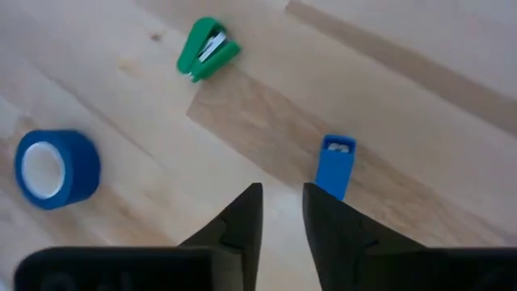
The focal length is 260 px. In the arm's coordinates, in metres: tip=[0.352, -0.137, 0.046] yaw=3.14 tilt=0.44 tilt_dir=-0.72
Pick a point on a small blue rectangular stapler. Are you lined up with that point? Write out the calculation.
Small blue rectangular stapler: at (338, 145)
Where the gripper would land: (307, 173)
Offset right in the picture ≈ 0.019 m
Offset up in the picture ≈ 0.019 m
Picture right, in the arm's axes = (cos(yaw), sin(yaw)) = (cos(3.14), sin(3.14)) = (-1.000, 0.002)
Picture up, in the arm's axes = (-sin(yaw), cos(yaw)) = (-0.002, -1.000)
Move = offset right × picture right + offset up × picture up = 0.019 × (-1.000, 0.002) + 0.019 × (-0.002, -1.000) = (-0.019, -0.019) m
Target = tip + move = (0.352, -0.137) + (-0.019, -0.019) = (0.333, -0.156) m
Distance to move = √((-0.019)² + (-0.019)²) = 0.027 m
Lined up (within 0.02 m)? 0.027 ≥ 0.02, so no
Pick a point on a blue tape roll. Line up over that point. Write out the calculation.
Blue tape roll: at (56, 153)
Where the gripper would land: (307, 173)
Offset right in the picture ≈ -0.179 m
Offset up in the picture ≈ 0.012 m
Picture right, in the arm's axes = (cos(yaw), sin(yaw)) = (cos(3.14), sin(3.14)) = (-1.000, 0.002)
Picture up, in the arm's axes = (-sin(yaw), cos(yaw)) = (-0.002, -1.000)
Move = offset right × picture right + offset up × picture up = -0.179 × (-1.000, 0.002) + 0.012 × (-0.002, -1.000) = (0.179, -0.012) m
Target = tip + move = (0.352, -0.137) + (0.179, -0.012) = (0.531, -0.149) m
Distance to move = √(0.179² + (-0.012)²) = 0.179 m
Lined up before moving (within 0.02 m)? 0.179 ≥ 0.02, so no
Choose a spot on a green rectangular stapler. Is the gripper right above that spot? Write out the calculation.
Green rectangular stapler: at (211, 49)
Where the gripper would land: (307, 173)
Offset right in the picture ≈ -0.057 m
Offset up in the picture ≈ 0.077 m
Picture right, in the arm's axes = (cos(yaw), sin(yaw)) = (cos(3.14), sin(3.14)) = (-1.000, 0.002)
Picture up, in the arm's axes = (-sin(yaw), cos(yaw)) = (-0.002, -1.000)
Move = offset right × picture right + offset up × picture up = -0.057 × (-1.000, 0.002) + 0.077 × (-0.002, -1.000) = (0.057, -0.077) m
Target = tip + move = (0.352, -0.137) + (0.057, -0.077) = (0.409, -0.214) m
Distance to move = √(0.057² + (-0.077)²) = 0.096 m
Lined up (within 0.02 m)? 0.096 ≥ 0.02, so no
